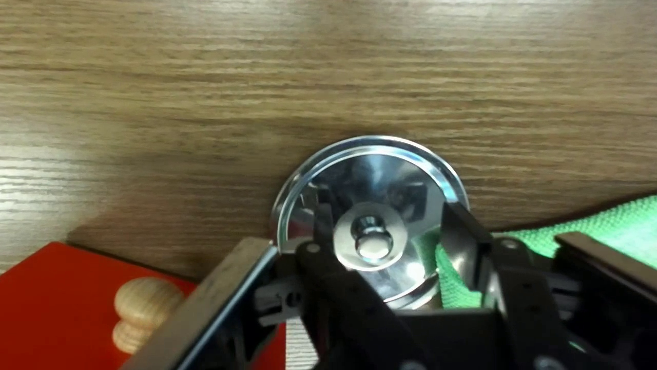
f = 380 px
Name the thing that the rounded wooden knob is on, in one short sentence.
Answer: The rounded wooden knob is on a flat red surface.
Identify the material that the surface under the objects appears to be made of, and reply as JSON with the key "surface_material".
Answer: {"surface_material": "wood"}
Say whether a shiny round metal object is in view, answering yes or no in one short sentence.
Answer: Yes, a shiny round metal object is in view.
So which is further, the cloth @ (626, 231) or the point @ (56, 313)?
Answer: The cloth sits farther back.
